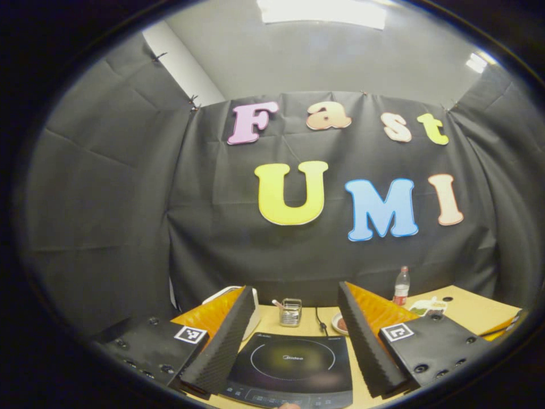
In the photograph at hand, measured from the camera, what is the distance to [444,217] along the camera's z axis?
608 millimetres

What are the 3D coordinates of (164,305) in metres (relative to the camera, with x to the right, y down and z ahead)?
(-0.583, 0.587, 0.678)

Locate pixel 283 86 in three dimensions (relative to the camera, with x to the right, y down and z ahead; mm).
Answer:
(109, -2012, 2183)

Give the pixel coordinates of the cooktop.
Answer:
(292, 366)

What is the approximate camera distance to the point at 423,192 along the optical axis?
2.256ft

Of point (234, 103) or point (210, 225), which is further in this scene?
point (234, 103)

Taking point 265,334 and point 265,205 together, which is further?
point 265,205

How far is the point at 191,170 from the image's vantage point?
3.151 ft

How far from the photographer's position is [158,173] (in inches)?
33.64

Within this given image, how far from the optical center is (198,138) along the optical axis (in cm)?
104.8

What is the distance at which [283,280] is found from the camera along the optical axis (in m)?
0.77

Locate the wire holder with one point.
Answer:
(290, 312)

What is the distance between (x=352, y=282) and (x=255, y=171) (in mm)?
762

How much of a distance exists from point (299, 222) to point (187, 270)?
672 mm

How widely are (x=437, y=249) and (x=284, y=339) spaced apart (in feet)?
2.74

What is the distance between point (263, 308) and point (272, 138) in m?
1.00

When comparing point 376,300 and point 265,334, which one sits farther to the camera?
point 265,334

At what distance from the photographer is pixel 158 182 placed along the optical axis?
84.8 cm

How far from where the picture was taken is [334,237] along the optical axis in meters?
0.76
